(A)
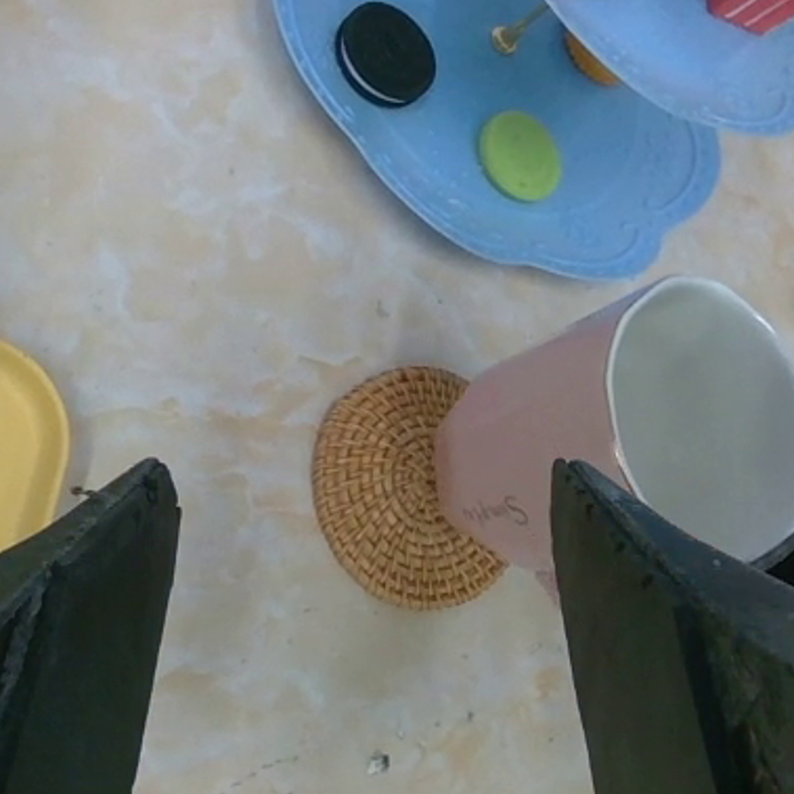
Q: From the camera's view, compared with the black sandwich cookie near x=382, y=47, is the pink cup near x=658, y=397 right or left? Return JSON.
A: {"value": "right"}
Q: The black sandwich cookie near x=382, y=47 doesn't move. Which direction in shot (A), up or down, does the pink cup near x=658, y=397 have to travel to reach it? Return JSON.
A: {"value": "up"}
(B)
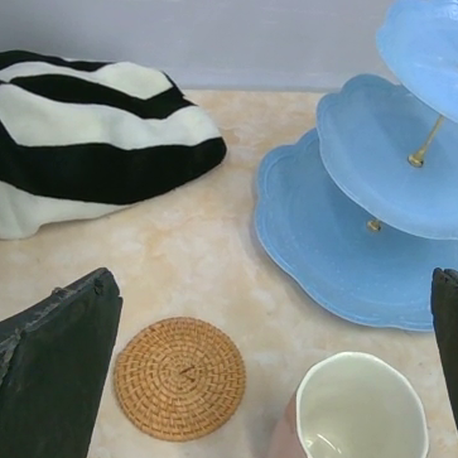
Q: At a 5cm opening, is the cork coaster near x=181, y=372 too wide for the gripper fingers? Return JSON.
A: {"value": true}
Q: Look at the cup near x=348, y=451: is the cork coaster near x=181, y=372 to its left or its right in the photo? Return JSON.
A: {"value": "left"}
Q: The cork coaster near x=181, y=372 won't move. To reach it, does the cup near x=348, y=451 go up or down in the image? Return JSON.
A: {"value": "up"}
